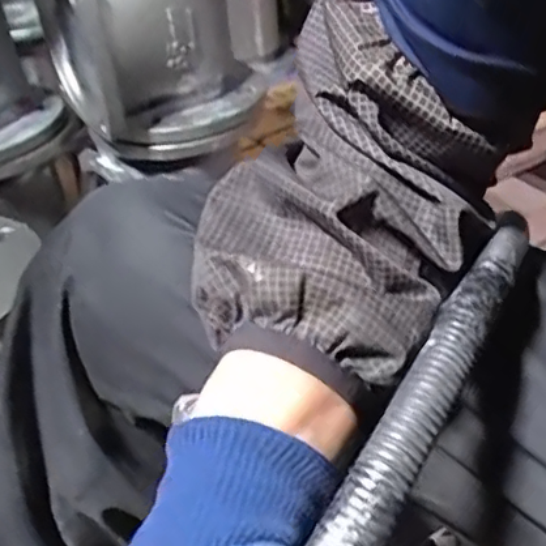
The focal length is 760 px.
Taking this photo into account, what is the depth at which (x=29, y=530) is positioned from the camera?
1.523 ft

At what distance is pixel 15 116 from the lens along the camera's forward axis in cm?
72.7

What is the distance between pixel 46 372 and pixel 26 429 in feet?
0.153

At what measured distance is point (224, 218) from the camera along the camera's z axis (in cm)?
32.5

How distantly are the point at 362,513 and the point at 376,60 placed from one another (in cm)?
17.2

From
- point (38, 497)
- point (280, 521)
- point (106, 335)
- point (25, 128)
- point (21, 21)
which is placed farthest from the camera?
point (21, 21)

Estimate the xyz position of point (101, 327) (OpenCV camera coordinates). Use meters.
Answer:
(-0.085, 0.027, 0.381)

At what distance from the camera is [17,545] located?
46.6cm

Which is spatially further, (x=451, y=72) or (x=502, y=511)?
(x=502, y=511)

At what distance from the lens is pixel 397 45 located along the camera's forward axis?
1.008ft

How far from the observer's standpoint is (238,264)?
0.966ft

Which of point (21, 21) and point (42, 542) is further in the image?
point (21, 21)

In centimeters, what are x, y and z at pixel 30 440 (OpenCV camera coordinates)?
(-13.7, 9.5, 43.7)

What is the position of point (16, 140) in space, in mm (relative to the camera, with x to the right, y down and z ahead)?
(-236, -122, 701)

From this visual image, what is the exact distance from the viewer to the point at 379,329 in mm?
291

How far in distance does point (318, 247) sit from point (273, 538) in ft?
0.386

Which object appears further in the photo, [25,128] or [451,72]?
[25,128]

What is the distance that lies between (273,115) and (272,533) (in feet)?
2.995

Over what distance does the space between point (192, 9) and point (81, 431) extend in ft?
1.405

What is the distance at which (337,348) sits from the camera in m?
0.291

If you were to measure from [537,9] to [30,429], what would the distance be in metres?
0.339

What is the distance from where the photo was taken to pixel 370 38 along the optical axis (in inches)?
12.03

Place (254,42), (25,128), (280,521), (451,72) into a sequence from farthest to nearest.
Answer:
(254,42) > (25,128) > (451,72) > (280,521)
